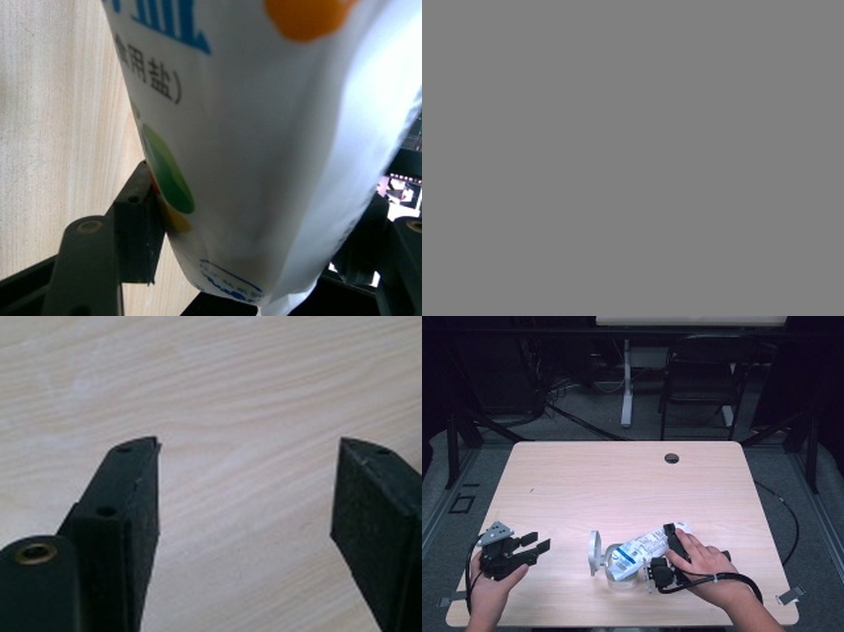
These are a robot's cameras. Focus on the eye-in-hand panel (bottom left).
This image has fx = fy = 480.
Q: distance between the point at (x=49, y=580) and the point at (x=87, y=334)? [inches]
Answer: It's about 9.9 inches.
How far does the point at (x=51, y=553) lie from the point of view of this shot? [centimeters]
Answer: That's 7.4 centimeters.
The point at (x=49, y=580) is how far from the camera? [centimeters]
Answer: Looks like 6.8 centimeters.
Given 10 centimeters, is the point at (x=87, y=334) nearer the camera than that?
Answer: No.
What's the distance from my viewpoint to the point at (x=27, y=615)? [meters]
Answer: Roughly 0.062 meters from the viewpoint.
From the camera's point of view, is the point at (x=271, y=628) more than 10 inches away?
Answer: No.
